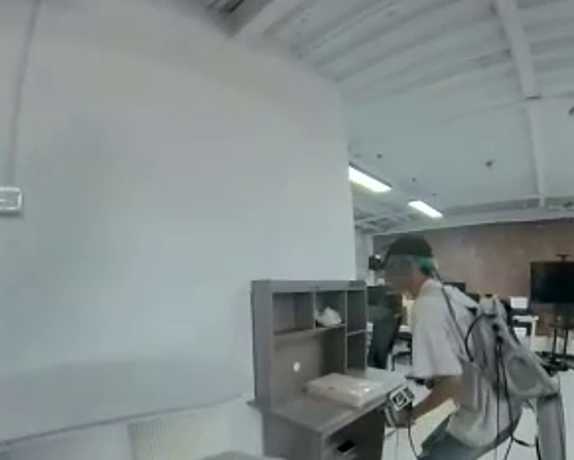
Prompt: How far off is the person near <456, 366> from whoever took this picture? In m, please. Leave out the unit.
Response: 0.93

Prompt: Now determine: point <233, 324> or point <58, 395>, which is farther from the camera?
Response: point <233, 324>

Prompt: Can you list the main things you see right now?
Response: Person, backpack, desk with shelves, ceiling lights, screen, wall

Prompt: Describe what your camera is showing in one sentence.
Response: Someone in a cap and light shirt, with gear on their back, leans toward a grey desk with shelves beside a plain wall in an office-like room.

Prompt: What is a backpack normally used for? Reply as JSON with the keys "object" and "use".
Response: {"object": "backpack", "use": "carrying things on a person's back"}

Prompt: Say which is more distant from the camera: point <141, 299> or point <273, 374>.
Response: point <273, 374>

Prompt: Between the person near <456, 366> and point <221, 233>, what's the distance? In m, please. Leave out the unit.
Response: 1.09

